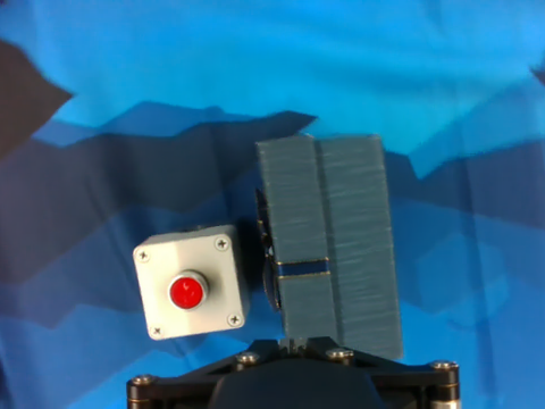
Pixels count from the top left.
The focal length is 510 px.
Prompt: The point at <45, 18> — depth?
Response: 44.1 cm

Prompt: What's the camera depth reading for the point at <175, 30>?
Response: 43.7 cm

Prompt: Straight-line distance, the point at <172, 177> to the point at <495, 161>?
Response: 28.3 cm

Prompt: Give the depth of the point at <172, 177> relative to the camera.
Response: 45.5 cm

